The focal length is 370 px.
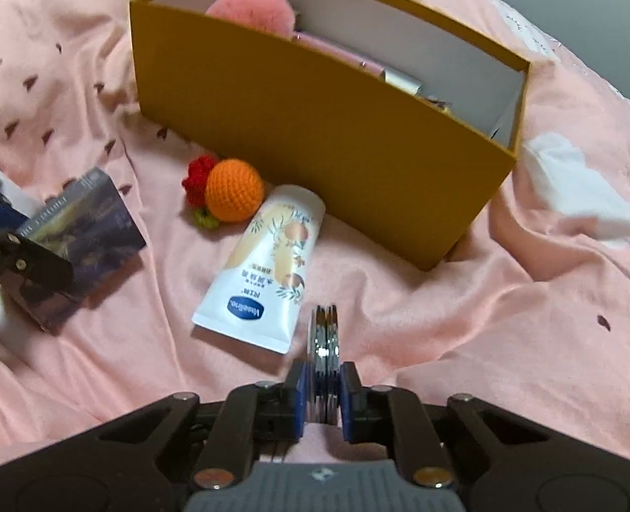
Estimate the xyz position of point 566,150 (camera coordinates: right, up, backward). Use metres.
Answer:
(0.225, 0.099, -0.271)

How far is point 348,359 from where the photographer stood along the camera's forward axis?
0.20m

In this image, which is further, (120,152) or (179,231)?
(120,152)

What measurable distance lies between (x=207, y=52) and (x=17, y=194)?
153 mm

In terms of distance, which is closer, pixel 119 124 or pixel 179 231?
pixel 179 231

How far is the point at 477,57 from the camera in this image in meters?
0.31

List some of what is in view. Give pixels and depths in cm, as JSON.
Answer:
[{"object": "white Vaseline tube", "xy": [265, 270], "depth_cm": 21.0}, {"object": "fluffy pink ball", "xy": [251, 11], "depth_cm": 24.9}, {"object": "red flower", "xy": [199, 179], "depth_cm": 23.4}, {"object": "open yellow box", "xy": [320, 134], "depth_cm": 22.6}, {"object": "round silver compact", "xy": [319, 339], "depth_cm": 14.2}]

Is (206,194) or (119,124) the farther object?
(119,124)

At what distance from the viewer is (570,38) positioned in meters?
1.34

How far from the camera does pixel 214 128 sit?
271 mm

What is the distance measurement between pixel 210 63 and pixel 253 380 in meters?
0.21

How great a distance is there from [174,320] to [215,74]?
0.17 meters

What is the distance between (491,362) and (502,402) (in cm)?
2.6

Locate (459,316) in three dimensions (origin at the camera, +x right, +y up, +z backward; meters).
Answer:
(0.085, -0.035, -0.206)

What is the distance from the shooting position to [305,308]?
22.1 centimetres

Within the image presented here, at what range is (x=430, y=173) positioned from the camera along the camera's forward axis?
20.3 cm

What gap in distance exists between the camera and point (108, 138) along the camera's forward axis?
0.888ft

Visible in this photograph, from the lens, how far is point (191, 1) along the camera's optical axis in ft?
0.88
